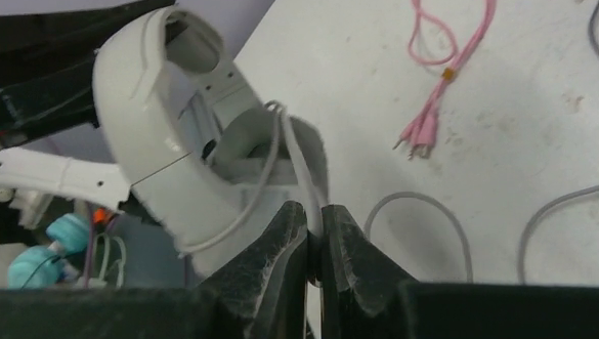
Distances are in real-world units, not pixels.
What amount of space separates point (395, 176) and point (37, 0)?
1.941ft

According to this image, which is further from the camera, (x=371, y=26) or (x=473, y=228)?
(x=371, y=26)

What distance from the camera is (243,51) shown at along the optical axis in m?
0.789

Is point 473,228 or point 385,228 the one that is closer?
point 473,228

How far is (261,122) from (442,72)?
26.5 cm

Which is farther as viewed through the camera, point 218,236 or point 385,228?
point 385,228

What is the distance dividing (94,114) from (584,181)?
36.7cm

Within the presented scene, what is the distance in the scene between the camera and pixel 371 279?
0.267ft

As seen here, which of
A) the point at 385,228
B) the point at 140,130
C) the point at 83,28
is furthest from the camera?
the point at 385,228

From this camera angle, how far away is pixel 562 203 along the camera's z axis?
0.339 meters

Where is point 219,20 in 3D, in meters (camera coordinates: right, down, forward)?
(-0.140, -0.263, 0.786)

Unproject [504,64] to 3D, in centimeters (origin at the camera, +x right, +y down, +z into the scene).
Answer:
(19.4, -10.0, 40.7)

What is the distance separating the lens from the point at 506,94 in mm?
397

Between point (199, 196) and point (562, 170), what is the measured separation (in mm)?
286

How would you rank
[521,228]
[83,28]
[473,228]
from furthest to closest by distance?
[473,228] → [521,228] → [83,28]

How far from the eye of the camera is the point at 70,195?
0.572m

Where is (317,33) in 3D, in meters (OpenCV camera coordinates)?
(0.028, -0.198, 0.639)

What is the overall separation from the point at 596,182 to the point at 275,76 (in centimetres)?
47.9

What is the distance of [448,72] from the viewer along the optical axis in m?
0.441

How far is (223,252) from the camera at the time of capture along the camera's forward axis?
0.816 ft

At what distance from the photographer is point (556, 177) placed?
13.68 inches

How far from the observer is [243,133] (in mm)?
273

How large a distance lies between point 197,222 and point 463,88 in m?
0.311
